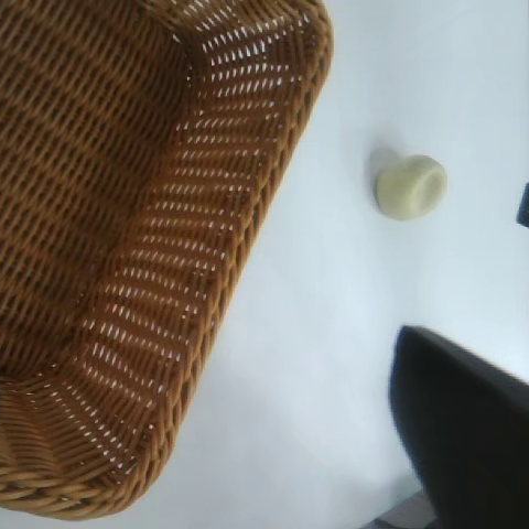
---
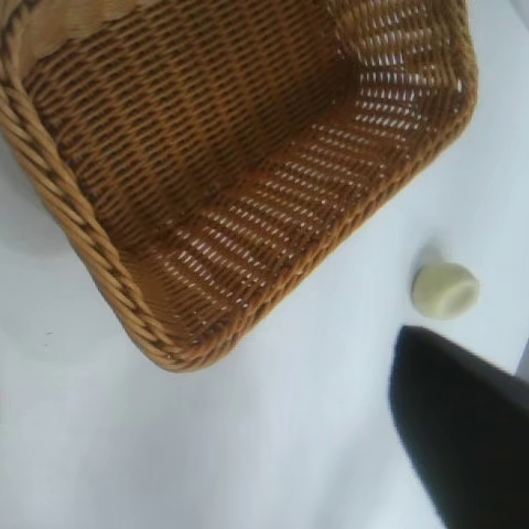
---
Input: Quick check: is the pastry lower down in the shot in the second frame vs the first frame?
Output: Yes.
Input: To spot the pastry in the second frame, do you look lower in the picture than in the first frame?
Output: Yes.
